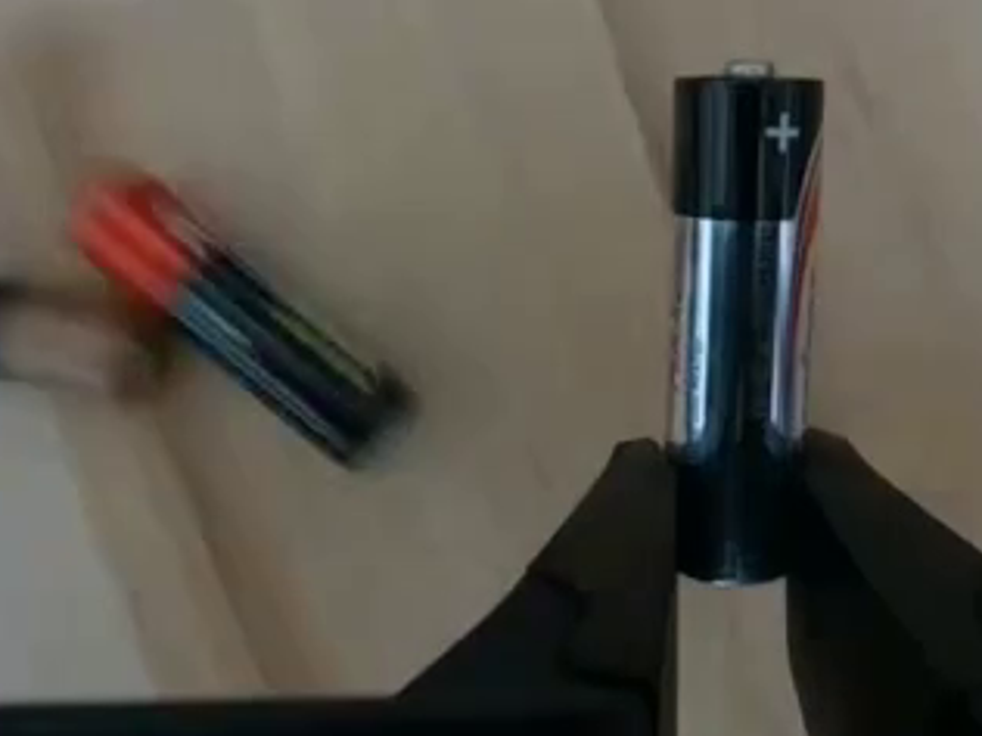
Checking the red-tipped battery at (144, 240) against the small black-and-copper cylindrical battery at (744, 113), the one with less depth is the small black-and-copper cylindrical battery.
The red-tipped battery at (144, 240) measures 0.012 meters across.
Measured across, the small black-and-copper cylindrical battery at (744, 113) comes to 0.013 meters.
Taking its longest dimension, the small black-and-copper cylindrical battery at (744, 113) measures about 0.049 meters.
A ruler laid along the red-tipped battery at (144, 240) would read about 0.049 meters.
